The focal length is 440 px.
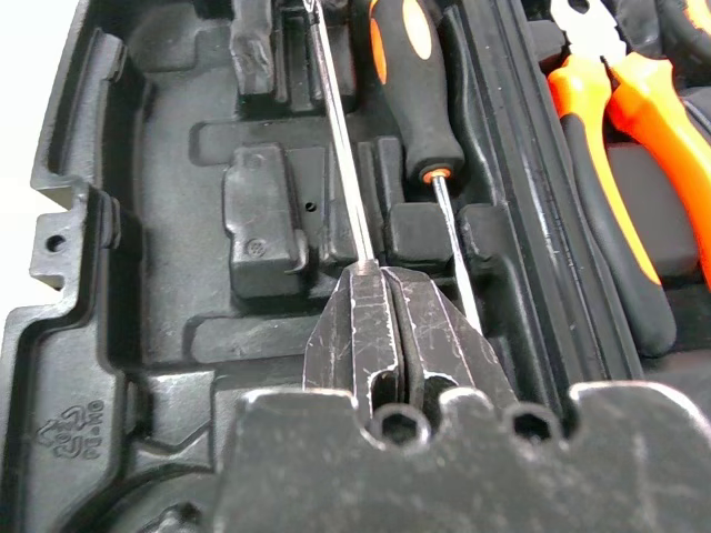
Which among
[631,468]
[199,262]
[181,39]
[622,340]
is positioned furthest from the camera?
[181,39]

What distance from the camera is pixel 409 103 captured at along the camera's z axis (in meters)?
0.148

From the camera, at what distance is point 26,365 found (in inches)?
4.26

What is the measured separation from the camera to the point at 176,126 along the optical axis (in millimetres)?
160

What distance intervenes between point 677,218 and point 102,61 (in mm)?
195

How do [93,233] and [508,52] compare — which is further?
[508,52]

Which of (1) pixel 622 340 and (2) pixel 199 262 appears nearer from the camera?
(1) pixel 622 340

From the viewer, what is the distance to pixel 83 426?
0.106 metres

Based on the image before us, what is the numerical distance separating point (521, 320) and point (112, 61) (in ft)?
0.509

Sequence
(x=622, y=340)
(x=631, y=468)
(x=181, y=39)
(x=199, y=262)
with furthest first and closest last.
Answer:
(x=181, y=39)
(x=199, y=262)
(x=622, y=340)
(x=631, y=468)

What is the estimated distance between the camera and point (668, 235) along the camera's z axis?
13.7 centimetres

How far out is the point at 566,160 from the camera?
0.133 metres

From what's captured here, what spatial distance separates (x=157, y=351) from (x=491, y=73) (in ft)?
0.451

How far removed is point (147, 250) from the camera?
0.142 metres

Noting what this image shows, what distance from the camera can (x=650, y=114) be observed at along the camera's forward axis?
0.486 ft

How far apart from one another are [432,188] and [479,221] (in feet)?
0.072

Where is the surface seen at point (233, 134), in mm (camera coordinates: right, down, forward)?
(-43, -46, 160)

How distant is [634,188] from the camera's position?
0.143 metres

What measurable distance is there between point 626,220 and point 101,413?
5.98 inches

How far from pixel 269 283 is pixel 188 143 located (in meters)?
0.068

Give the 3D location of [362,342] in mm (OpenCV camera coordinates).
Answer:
(2, 12, 68)

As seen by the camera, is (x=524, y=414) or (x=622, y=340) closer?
(x=524, y=414)

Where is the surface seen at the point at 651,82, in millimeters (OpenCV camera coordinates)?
(101, -61, 149)
